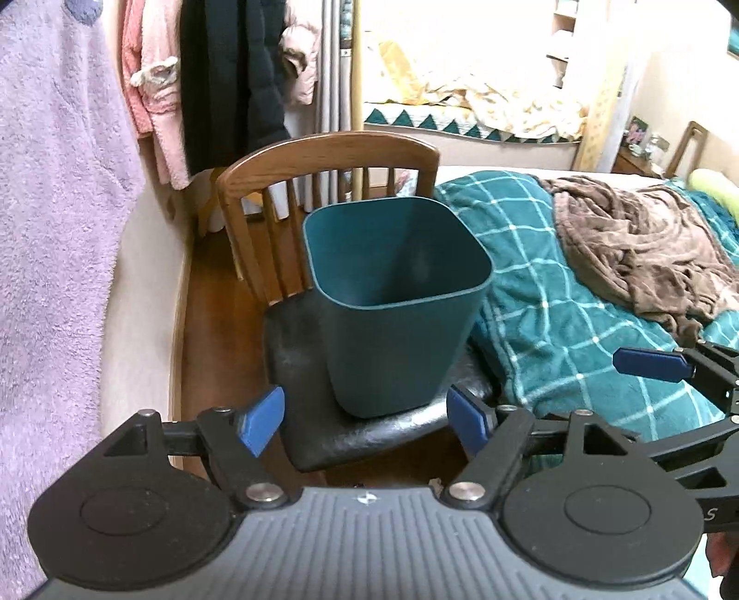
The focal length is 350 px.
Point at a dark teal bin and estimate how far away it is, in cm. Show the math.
Location: (401, 276)
Edge pixels: (388, 198), (425, 402)
Size in pixels = √((425 - 388)² + (402 - 198)²) = 207 px
Actual size ≈ 32.8 cm
Distance = focal length × actual size / size in pixels = 350 × 32.8 / 207 = 55.5 cm
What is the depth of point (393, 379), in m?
0.457
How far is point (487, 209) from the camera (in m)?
0.711
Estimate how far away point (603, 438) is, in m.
0.068
